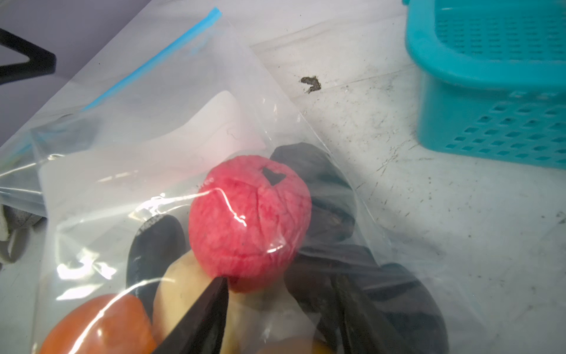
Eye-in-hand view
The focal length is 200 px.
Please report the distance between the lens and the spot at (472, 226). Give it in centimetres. Its depth is about 14.7 cm.
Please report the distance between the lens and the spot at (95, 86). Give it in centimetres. Its depth is about 38.5 cm.
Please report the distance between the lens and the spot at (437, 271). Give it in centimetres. Its depth is about 14.1 cm.
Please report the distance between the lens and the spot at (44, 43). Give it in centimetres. Its depth is about 41.3 cm.
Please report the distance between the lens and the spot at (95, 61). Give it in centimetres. Its depth is about 43.9 cm.
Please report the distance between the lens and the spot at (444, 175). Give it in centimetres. Its depth is about 16.6 cm.
